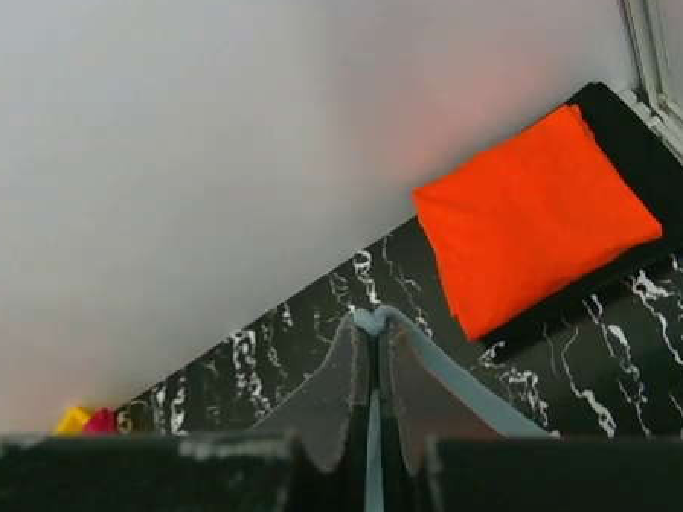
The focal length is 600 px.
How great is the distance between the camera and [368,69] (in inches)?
24.08

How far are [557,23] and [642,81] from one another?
16.2cm

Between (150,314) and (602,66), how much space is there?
0.65m

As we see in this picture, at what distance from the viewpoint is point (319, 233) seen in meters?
0.78

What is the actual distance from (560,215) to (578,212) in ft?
0.06

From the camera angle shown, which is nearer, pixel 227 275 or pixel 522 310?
pixel 522 310

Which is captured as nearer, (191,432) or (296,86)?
(296,86)

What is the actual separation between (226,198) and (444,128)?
267 millimetres

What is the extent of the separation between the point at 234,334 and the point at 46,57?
476mm

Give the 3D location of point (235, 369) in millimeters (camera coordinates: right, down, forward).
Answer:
(-148, 160, 855)

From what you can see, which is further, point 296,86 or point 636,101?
point 636,101

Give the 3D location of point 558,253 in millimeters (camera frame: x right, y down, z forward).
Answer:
(226, -3, 608)

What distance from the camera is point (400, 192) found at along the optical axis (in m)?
0.77

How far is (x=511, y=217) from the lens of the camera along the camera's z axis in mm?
659

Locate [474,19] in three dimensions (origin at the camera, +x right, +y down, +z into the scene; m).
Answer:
(0.137, -0.243, 0.602)

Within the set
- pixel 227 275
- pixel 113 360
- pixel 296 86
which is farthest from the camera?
pixel 113 360

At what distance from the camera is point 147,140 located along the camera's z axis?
604mm

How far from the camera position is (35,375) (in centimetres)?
83.0

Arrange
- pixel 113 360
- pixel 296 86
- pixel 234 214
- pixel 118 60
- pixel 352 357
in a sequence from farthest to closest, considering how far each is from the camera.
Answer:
1. pixel 113 360
2. pixel 234 214
3. pixel 296 86
4. pixel 118 60
5. pixel 352 357

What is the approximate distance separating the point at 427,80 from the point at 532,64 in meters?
0.13

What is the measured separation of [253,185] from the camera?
0.69 m

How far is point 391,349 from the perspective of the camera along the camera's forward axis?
11.7 centimetres

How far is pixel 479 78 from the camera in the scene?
2.165ft
